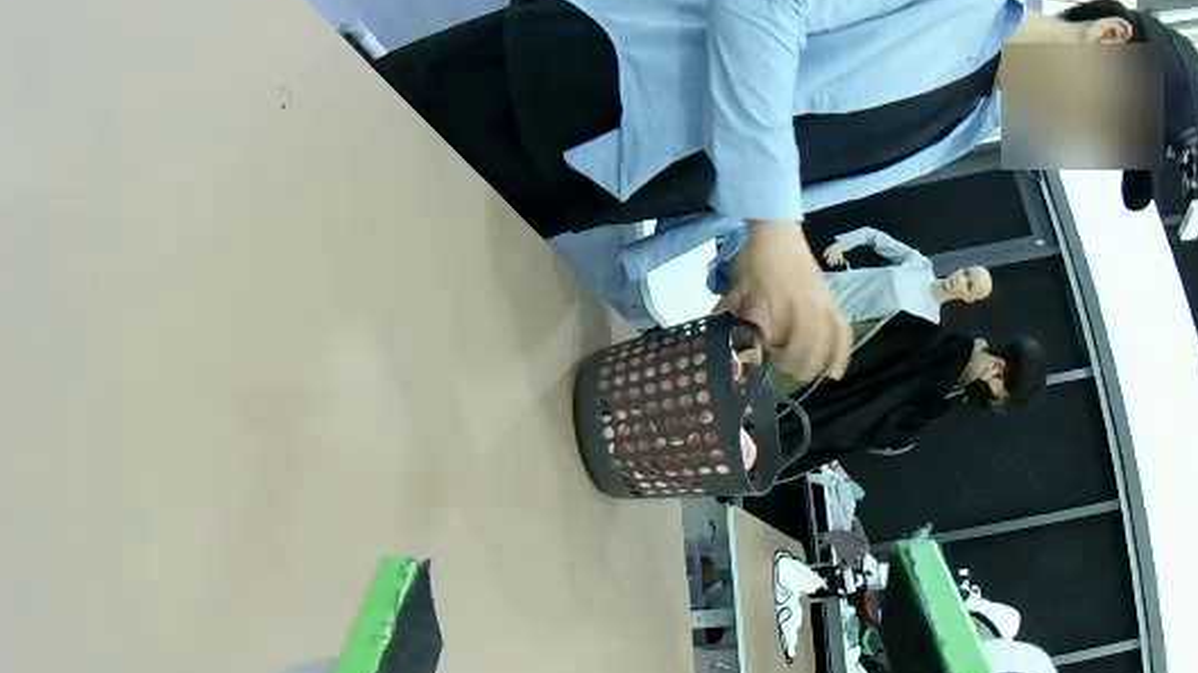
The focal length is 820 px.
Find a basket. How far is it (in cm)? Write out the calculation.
Position in the image: (669, 399)
Opposite edges: (688, 323), (693, 493)
Apparent size = √((693 - 688)² + (493 - 323)²) = 170 px
Actual size ≈ 20.4 cm
Depth = focal length × actual size / apparent size = 820 × 20.4 / 170 = 98.4 cm
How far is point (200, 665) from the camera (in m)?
0.385
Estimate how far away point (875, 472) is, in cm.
503.2
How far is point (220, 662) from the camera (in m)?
0.400
